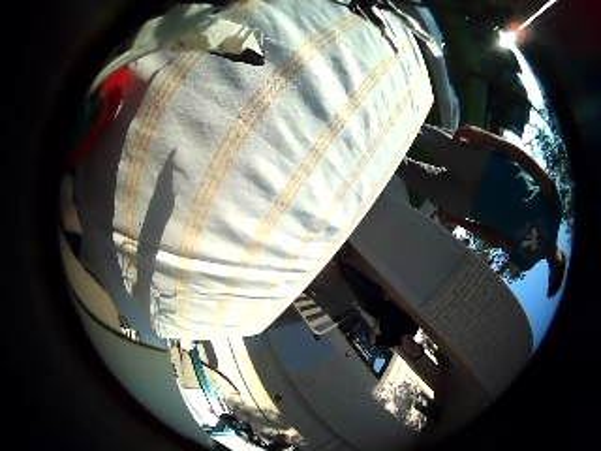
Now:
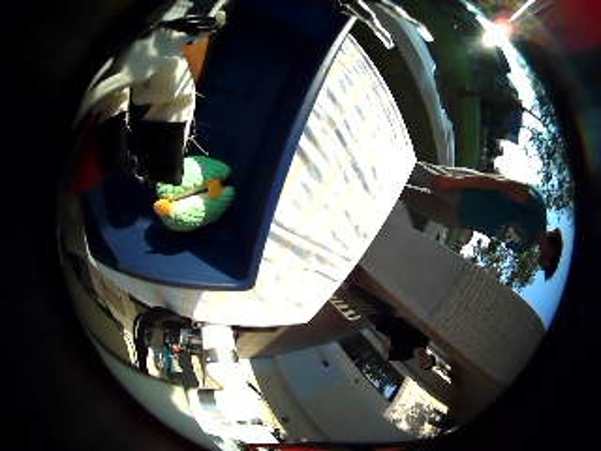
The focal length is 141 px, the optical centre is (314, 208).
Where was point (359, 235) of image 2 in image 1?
[315, 231]
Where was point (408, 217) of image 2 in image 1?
[406, 191]
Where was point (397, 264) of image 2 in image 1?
[390, 243]
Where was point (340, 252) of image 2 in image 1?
[271, 265]
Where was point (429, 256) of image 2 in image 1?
[426, 238]
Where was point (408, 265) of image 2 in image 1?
[402, 247]
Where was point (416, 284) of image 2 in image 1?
[409, 268]
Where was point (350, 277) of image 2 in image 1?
[339, 253]
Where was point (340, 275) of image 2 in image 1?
[289, 291]
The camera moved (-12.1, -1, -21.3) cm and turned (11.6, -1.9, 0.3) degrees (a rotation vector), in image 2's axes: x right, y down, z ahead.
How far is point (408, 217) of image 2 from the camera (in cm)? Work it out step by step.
Match in image 1: (406, 191)
Lens distortion: too large to triangulate
Depth ≈ 233.7 cm
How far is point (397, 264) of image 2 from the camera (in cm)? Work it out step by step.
Match in image 1: (390, 243)
Lens distortion: too large to triangulate
Depth ≈ 153.5 cm
